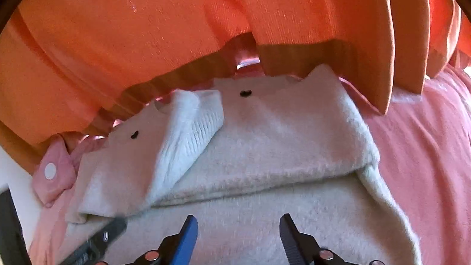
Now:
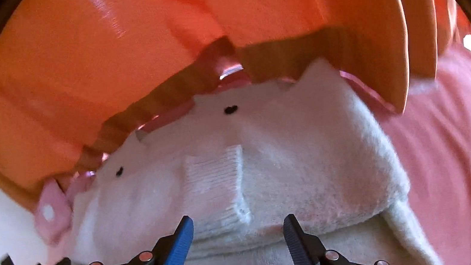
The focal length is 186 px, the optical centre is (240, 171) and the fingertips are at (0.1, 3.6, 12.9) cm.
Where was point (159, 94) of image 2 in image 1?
[183, 72]
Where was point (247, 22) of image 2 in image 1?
[271, 25]
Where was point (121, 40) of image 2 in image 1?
[160, 19]
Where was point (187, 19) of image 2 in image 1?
[220, 11]
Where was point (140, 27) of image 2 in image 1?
[180, 12]
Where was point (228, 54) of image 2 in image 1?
[247, 48]
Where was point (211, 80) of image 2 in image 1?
[231, 67]
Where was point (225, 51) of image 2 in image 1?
[246, 45]
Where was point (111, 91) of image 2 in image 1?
[141, 61]
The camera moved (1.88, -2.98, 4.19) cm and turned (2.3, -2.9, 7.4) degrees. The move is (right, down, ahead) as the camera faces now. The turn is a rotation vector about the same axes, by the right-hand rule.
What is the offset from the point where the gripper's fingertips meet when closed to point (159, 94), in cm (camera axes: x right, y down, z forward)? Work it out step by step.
Match in image 1: (183, 72)
Lens distortion: large, but it has little effect on this depth
Without the rotation = (183, 72) rotated by (-2.3, 2.9, -7.4) degrees = (183, 90)
Disparity in x = 183 - 159 = 24 px
Pixels from centre = 183 - 240 = -57 px
Depth = (focal length * move right - pixels from centre * move ahead) / disparity = (186 * 1.88 - (-57) * 4.19) / 24 = (349.68 - (-238.83)) / 24 = 588.51 / 24 = 24.5 cm
Right of the camera ≈ -12.3 cm
Down from the camera ≈ -11.7 cm
From the fingertips = (right, down, depth) - fingertips = (-12.3, -11.7, 24.5) - (0.1, 3.6, 12.9) = (-12.4, -15.3, 11.6) cm
Between the fingers? no
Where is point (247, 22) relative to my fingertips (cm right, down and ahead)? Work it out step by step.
Match in image 1: (271, 25)
Lens distortion: too large to triangulate
Depth ≈ 14.9 cm
Right of the camera ≈ 0.8 cm
Down from the camera ≈ -15.7 cm
From the fingertips = (right, down, depth) - fingertips = (0.8, -15.7, 14.9) - (0.1, 3.6, 12.9) = (0.7, -19.3, 2.0) cm
Between the fingers? no
